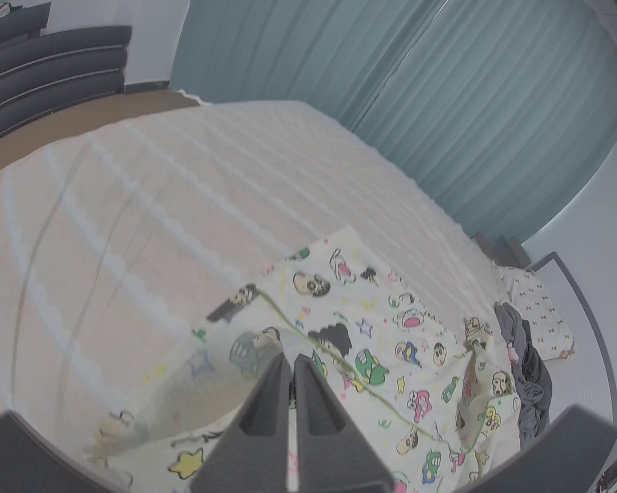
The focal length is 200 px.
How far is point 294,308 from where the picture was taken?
21.1 cm

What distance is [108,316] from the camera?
0.374ft

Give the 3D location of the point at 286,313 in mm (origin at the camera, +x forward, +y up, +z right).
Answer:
(204, -69, -22)

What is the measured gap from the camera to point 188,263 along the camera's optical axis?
0.185 m

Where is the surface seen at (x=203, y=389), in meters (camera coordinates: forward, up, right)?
(0.122, -0.109, -0.078)

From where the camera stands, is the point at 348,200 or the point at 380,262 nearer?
the point at 380,262

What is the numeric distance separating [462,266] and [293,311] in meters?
0.726

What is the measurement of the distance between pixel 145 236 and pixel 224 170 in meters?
0.176

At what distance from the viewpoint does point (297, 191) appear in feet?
1.212

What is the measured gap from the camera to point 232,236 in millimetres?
234

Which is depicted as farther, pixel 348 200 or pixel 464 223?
pixel 464 223

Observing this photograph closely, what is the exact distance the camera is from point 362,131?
1.225 meters

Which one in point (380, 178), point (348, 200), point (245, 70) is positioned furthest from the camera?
point (245, 70)

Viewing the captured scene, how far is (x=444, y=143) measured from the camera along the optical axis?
1111 millimetres

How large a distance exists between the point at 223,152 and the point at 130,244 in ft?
0.810

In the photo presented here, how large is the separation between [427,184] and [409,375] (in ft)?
4.635

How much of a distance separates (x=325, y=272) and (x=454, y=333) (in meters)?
0.335

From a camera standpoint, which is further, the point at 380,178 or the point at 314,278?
the point at 380,178

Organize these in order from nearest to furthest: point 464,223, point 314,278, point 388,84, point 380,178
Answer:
point 314,278 < point 380,178 < point 388,84 < point 464,223

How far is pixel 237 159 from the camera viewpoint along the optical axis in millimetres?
342

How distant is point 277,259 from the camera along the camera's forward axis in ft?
0.818

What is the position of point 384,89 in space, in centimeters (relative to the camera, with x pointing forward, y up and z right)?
(103.5, 96.1, 48.6)

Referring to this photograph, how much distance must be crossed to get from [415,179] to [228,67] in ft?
5.252
